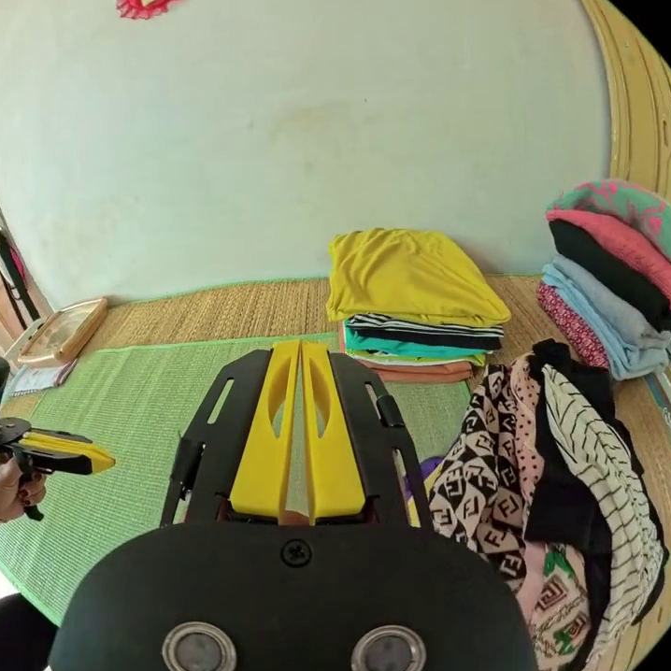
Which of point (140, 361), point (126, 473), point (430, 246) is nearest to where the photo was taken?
point (126, 473)

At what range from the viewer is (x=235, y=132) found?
0.56 m

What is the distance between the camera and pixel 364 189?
732 mm

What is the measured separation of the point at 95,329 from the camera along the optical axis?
0.72m

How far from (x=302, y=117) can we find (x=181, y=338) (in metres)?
0.72

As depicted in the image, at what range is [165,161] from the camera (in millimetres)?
567

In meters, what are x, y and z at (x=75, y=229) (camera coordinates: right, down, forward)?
(-0.959, -0.434, 0.613)

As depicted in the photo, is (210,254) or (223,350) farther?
(210,254)

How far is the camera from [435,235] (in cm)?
81.9

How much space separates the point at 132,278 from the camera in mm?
800

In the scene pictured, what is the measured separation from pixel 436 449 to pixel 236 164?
862mm

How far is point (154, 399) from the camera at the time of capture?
50.7cm

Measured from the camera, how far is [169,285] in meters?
0.85

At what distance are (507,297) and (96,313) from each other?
151.6 centimetres

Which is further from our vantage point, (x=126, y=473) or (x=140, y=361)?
(x=140, y=361)

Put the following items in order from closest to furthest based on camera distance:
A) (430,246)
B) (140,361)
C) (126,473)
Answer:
(126,473) → (140,361) → (430,246)

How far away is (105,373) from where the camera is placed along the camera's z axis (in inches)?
22.30

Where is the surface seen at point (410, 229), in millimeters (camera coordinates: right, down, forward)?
(260, -353, 830)

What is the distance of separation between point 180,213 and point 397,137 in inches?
27.66

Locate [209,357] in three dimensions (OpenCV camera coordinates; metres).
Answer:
(-0.321, 0.055, 0.613)

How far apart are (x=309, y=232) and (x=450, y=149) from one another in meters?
0.53

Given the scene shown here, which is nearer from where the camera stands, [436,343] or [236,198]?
[436,343]

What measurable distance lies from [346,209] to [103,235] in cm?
87.6
